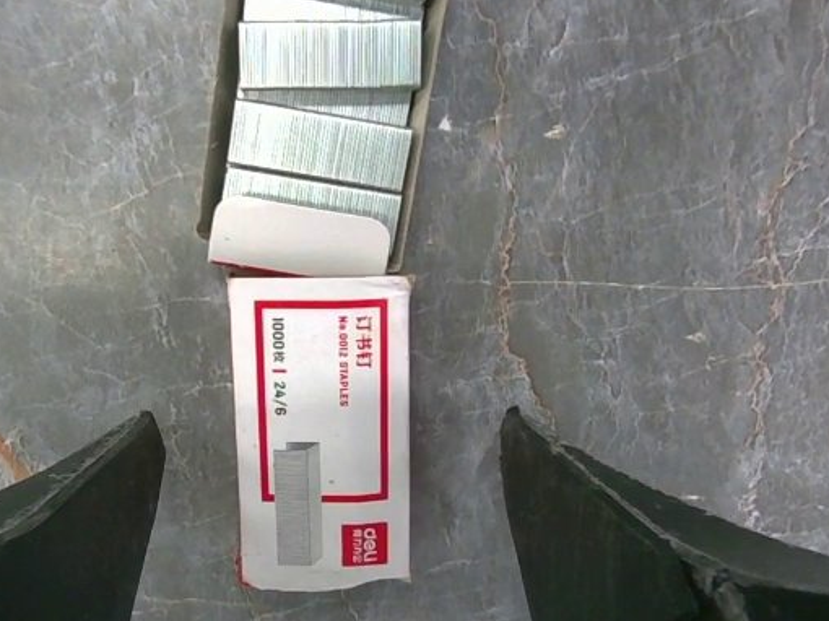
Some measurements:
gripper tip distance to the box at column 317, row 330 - 0.9 inches.
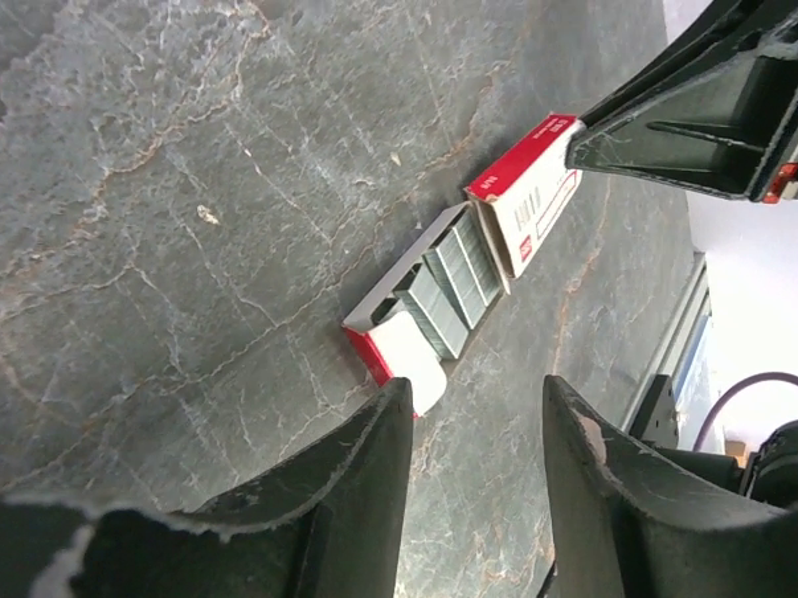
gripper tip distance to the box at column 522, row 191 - 4.0 inches.
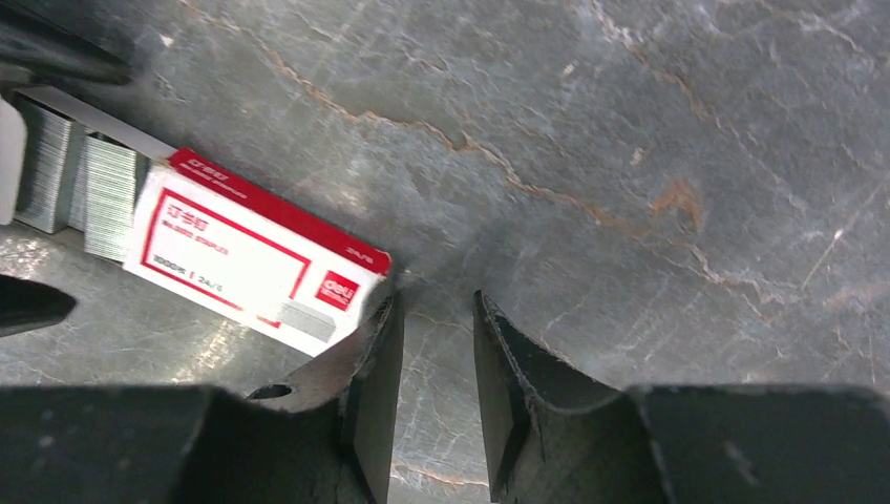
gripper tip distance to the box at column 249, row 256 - 2.3 inches.
